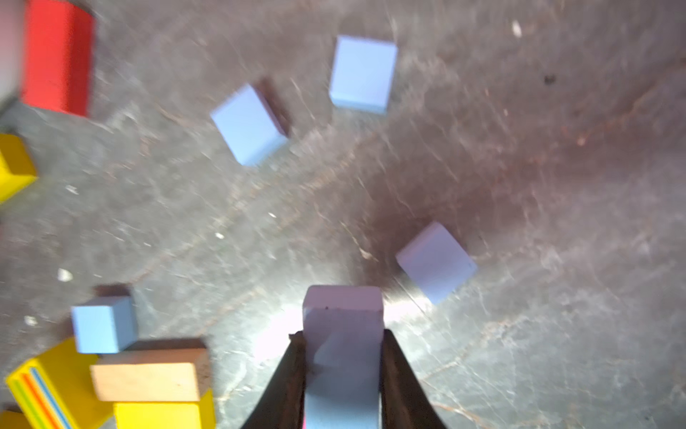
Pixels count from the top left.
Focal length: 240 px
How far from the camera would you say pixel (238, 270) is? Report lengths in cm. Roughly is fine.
approx. 16 cm

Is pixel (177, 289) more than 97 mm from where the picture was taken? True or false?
true

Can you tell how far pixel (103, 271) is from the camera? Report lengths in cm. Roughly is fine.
approx. 17 cm

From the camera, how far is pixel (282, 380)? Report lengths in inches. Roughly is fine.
approx. 3 in

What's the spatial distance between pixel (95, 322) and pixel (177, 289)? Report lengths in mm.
approx. 51 mm

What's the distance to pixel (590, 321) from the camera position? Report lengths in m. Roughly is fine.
approx. 0.13 m

